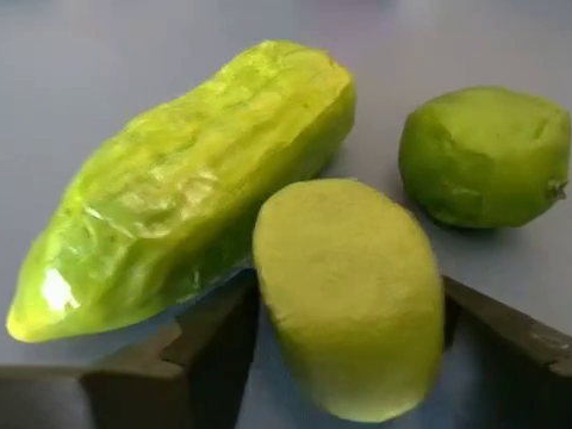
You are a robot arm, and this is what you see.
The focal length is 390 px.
- distance from camera to the spot at pixel [229, 168] (inches): 4.0
- farthest of the spot at pixel [166, 358] and the spot at pixel [117, 201]: spot at pixel [117, 201]
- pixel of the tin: Tin not visible
- the long green cucumber at [187, 185] depth (inches): 3.8
